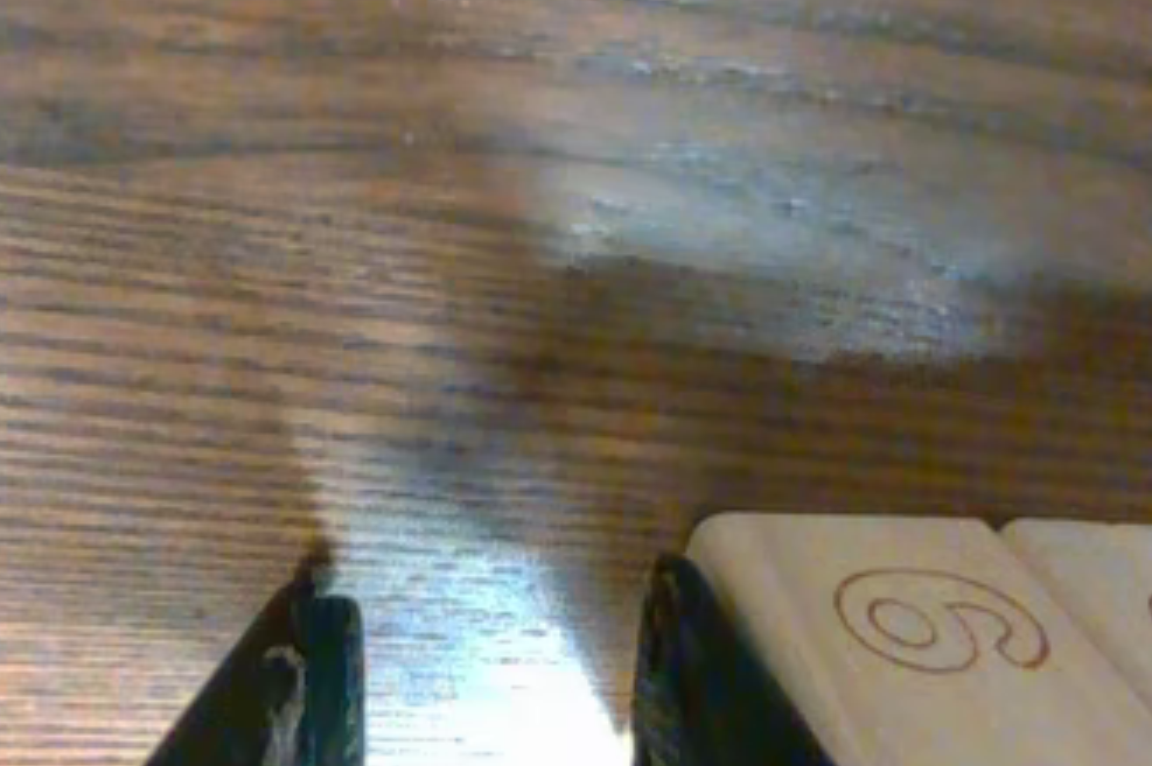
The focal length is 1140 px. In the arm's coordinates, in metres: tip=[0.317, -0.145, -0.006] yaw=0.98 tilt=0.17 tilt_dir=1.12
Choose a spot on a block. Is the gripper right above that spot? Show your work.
Block: at (982, 722)
Where the gripper would land: (437, 603)
Error right in the picture ≈ 0.036 m
Error up in the picture ≈ 0.005 m, ignoring height (the point only appears below the landing spot because of the viewpoint)
Picture right, in the arm's axes = (cos(yaw), sin(yaw)) = (cos(0.98), sin(0.98)) = (0.557, 0.830)
Picture up, in the arm's axes = (-sin(yaw), cos(yaw)) = (-0.830, 0.557)
Move = error right · picture right + error up · picture up = 0.036 · (0.557, 0.830) + 0.005 · (-0.830, 0.557) = (0.016, 0.033) m
New position = tip + move = (0.317, -0.145) + (0.016, 0.033) = (0.333, -0.112) m
Length of the move = √(0.016² + 0.033²) = 0.037 m
Lined up (within 0.02 m)? 0.037 ≥ 0.02, so no
